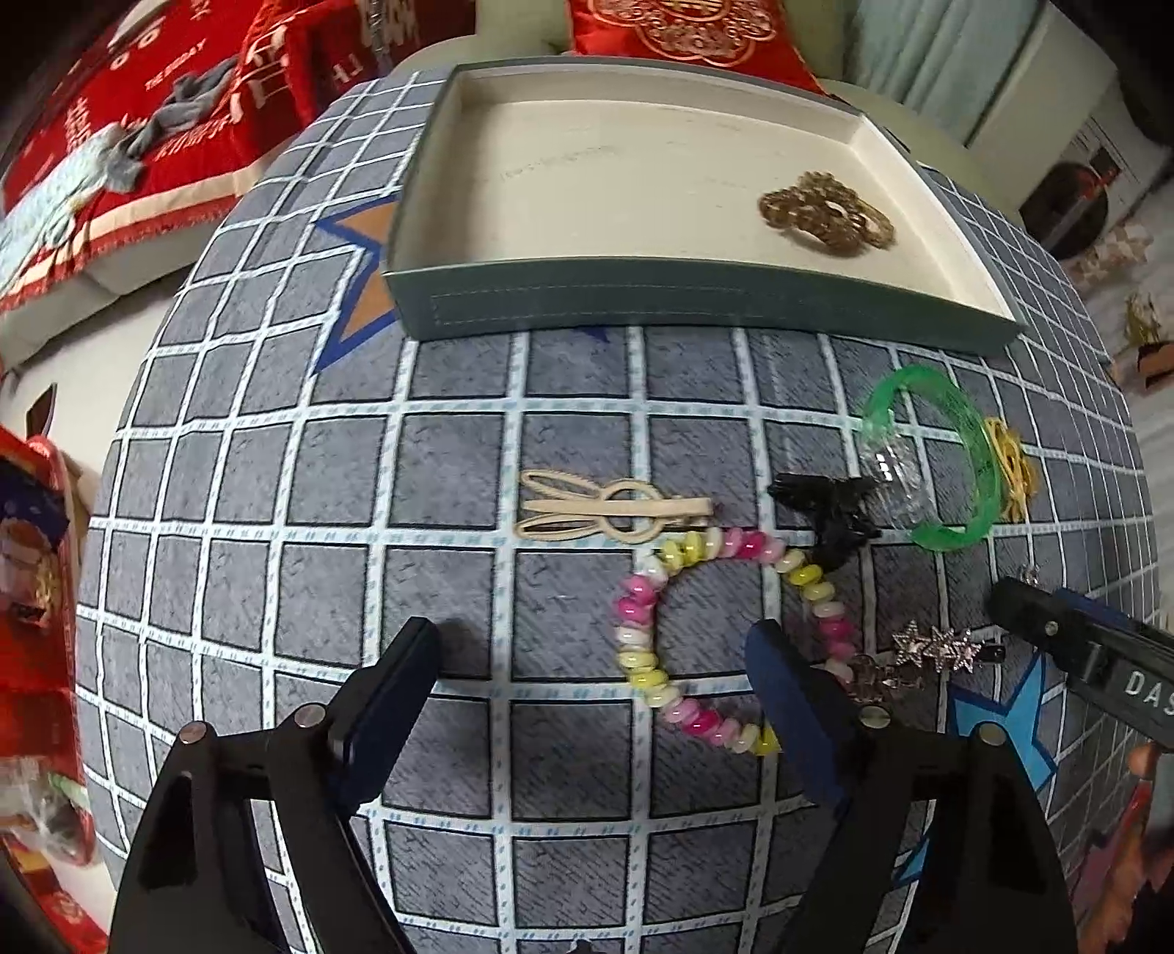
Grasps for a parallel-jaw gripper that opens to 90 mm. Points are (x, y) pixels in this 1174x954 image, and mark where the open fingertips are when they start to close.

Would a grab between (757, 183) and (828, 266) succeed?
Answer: Yes

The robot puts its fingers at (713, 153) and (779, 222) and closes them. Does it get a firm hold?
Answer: No

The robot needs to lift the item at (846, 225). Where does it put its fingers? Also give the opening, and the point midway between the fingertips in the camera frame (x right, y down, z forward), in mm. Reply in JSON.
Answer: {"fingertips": [[787, 176], [837, 280]], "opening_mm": 84, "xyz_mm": [106, -136, 170]}

